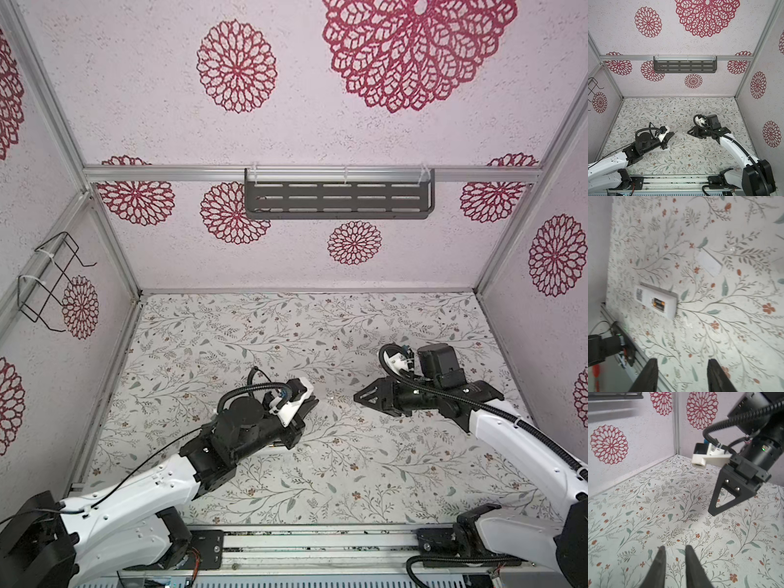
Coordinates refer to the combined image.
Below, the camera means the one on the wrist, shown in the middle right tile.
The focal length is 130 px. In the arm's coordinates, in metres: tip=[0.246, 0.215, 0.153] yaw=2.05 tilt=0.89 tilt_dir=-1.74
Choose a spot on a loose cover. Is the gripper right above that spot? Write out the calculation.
Loose cover: pixel (709, 262)
Spot straight below the gripper: (747, 329)
Offset right in the picture: about -0.063 m
Offset up in the picture: about 0.103 m
Picture right, in the arm's axes = (cos(yaw), sin(yaw)) = (cos(2.05), sin(2.05)) = (-0.461, 0.887)
Picture up, in the arm's axes = (-sin(yaw), cos(yaw)) = (-0.887, -0.461)
Move = offset right * picture right + offset up * picture up = -0.063 * (-0.461, 0.887) + 0.103 * (-0.887, -0.461) = (-0.062, -0.103) m
New position = tip + move = (0.246, 0.215) + (-0.062, -0.103) = (0.184, 0.112) m
Length of the move = sqrt((-0.062)^2 + (-0.103)^2) = 0.120 m
Lined up (within 0.02 m)? 0.120 >= 0.02, so no
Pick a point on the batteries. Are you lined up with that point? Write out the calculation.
Batteries: pixel (658, 304)
Spot straight below the gripper: (747, 329)
Offset right in the picture: about -0.196 m
Offset up in the picture: about 0.028 m
Picture right, in the arm's axes = (cos(yaw), sin(yaw)) = (cos(2.05), sin(2.05)) = (-0.461, 0.887)
Picture up, in the arm's axes = (-sin(yaw), cos(yaw)) = (-0.887, -0.461)
Move = offset right * picture right + offset up * picture up = -0.196 * (-0.461, 0.887) + 0.028 * (-0.887, -0.461) = (0.066, -0.187) m
New position = tip + move = (0.246, 0.215) + (0.066, -0.187) = (0.312, 0.028) m
Length of the move = sqrt(0.066^2 + (-0.187)^2) = 0.198 m
Lined up (within 0.02 m)? 0.198 >= 0.02, so no
